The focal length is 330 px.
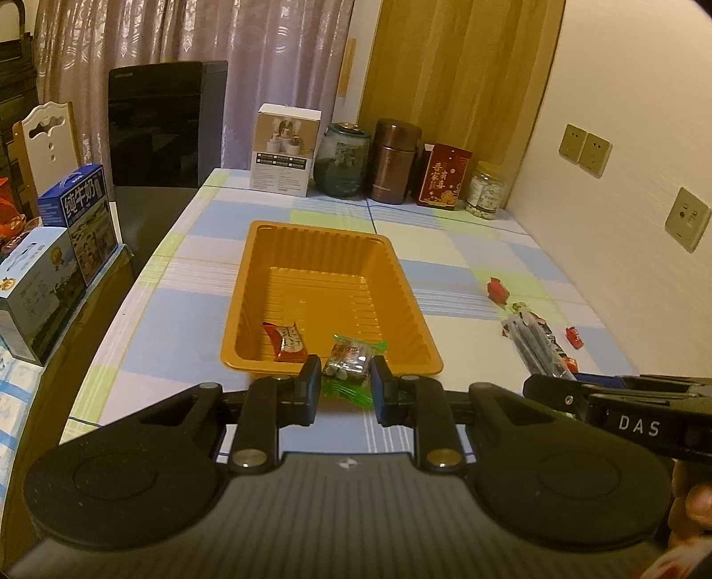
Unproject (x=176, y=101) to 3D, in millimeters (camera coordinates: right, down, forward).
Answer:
(-458, -487, 720)

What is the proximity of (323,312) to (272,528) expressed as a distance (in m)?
0.408

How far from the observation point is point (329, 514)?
4.6 cm

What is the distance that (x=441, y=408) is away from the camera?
8.1 centimetres

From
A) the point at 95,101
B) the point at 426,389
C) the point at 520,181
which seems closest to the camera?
the point at 426,389

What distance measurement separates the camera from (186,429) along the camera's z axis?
0.218ft

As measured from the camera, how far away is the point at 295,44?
1.249 meters

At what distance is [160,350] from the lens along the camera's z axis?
0.336 metres

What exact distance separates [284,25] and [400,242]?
1306 millimetres

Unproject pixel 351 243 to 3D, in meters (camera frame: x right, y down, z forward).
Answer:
(0.009, -0.059, 0.510)

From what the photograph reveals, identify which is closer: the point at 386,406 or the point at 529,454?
the point at 529,454

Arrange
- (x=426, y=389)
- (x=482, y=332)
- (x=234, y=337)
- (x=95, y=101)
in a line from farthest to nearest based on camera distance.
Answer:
1. (x=95, y=101)
2. (x=482, y=332)
3. (x=234, y=337)
4. (x=426, y=389)

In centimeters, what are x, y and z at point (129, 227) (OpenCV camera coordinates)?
(-72.4, -18.2, 93.2)

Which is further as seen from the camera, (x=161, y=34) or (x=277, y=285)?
(x=161, y=34)

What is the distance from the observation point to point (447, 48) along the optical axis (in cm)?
65.2

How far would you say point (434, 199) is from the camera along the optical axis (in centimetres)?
81.0

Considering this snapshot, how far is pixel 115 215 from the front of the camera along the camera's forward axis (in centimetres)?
88.3

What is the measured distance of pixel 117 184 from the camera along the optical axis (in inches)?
32.92

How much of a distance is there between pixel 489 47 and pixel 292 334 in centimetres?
84.4

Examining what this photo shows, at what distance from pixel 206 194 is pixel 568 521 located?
755mm

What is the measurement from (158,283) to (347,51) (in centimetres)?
101.8

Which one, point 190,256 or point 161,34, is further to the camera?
point 161,34

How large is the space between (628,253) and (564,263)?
0.202 meters
